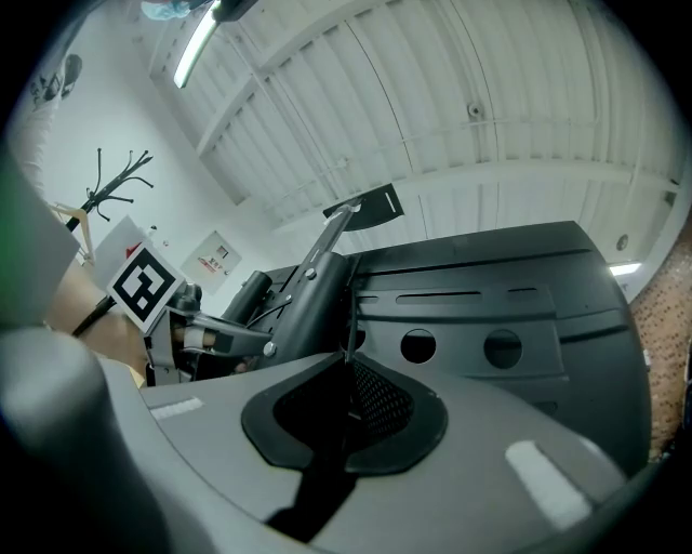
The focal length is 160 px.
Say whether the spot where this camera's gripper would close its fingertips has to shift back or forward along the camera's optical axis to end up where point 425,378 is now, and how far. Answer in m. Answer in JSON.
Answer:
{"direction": "back", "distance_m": 0.034}

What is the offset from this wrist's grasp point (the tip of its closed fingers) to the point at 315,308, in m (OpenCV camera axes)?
(-0.024, -0.021, 0.051)

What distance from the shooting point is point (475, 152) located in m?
0.880

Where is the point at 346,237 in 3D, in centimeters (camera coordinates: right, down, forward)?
(-0.2, -50.3, 205.9)

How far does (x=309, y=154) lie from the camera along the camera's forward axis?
1341 mm

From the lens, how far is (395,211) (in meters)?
0.454

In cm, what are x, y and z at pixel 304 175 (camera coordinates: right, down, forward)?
(-44.9, -107.0, 154.1)

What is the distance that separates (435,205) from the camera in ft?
4.472

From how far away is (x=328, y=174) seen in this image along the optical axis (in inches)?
57.60

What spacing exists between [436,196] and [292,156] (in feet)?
4.788

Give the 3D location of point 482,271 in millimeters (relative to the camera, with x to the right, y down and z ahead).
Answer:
(209, -8, 208)

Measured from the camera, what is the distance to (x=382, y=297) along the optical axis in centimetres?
17.5

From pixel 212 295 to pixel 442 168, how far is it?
2.533 metres

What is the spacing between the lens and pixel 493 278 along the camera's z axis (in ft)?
0.621

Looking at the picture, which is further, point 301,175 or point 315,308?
point 301,175

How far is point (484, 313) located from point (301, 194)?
6.595 ft

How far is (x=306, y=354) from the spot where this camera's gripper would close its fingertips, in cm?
4.3

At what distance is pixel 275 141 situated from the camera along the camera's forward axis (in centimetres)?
129.1

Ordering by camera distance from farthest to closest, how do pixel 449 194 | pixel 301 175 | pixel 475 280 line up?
pixel 301 175 > pixel 449 194 > pixel 475 280

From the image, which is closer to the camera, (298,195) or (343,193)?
(343,193)

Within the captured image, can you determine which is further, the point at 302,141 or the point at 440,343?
the point at 302,141

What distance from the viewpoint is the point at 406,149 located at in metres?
1.084

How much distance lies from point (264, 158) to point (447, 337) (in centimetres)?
216.6

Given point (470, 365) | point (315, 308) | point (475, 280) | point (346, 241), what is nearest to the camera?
point (470, 365)

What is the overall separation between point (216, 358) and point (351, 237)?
78.14 inches

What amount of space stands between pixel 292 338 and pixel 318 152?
5.600 ft

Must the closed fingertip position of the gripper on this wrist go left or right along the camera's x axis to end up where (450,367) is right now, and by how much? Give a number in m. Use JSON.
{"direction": "right", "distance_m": 0.081}
